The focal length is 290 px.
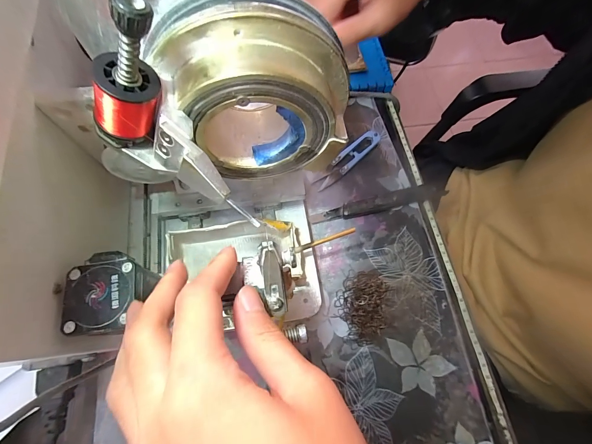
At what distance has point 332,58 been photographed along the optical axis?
0.506 ft

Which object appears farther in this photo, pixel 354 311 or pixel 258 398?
pixel 354 311

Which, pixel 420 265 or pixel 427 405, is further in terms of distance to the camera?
pixel 420 265

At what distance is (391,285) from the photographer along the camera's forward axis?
11.66 inches

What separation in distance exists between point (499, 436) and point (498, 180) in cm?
31.4

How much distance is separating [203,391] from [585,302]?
1.106 feet

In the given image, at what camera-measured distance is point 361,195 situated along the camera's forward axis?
33.3 centimetres

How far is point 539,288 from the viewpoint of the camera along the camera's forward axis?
30.8 centimetres

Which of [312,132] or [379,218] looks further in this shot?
[379,218]

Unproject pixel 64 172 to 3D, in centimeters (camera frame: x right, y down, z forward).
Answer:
(-16.8, -3.6, 21.1)

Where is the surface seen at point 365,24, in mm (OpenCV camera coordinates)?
(56, -158, 233)

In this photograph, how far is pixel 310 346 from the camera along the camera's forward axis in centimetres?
27.5

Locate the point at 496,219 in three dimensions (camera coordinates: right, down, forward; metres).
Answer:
(0.264, -0.003, 0.384)

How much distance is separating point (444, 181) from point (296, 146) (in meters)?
0.389

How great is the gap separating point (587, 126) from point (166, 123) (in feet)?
1.222

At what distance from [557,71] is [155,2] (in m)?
0.341

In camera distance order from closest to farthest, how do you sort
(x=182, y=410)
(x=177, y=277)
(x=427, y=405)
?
(x=182, y=410), (x=177, y=277), (x=427, y=405)

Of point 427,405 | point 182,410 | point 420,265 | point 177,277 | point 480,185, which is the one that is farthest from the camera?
point 480,185

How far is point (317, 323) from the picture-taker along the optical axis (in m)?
0.281

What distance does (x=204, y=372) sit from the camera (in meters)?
0.097

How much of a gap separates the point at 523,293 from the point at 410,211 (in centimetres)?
15.6

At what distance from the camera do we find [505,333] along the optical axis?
343 mm

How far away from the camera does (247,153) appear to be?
0.685 ft
